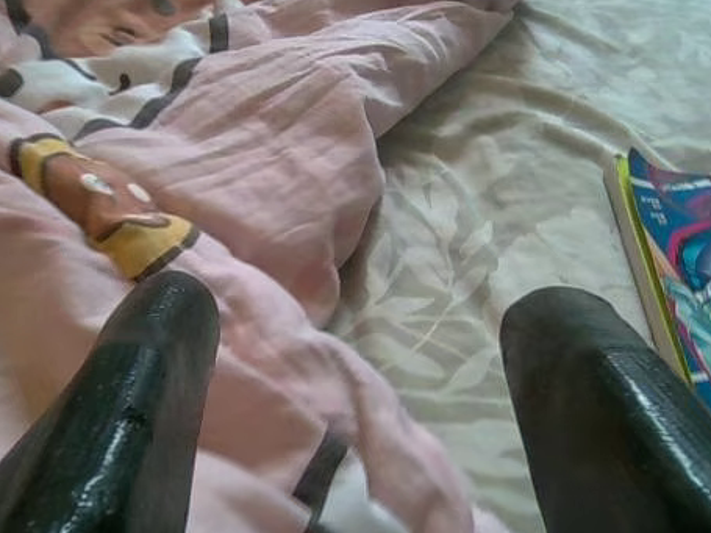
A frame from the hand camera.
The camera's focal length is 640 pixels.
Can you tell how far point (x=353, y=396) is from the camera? 0.205m
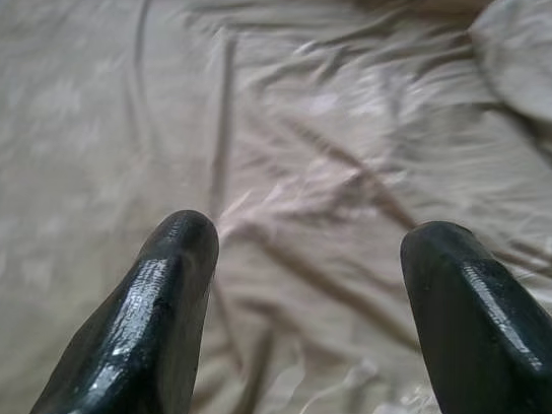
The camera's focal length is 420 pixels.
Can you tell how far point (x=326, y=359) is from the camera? 0.331m
